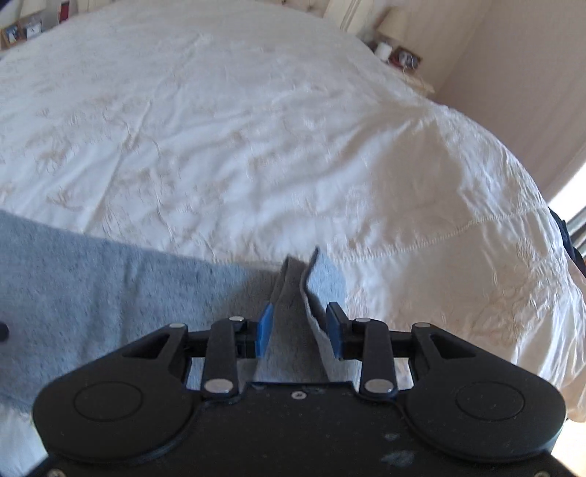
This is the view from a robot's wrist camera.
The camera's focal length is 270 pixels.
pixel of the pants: [92, 287]
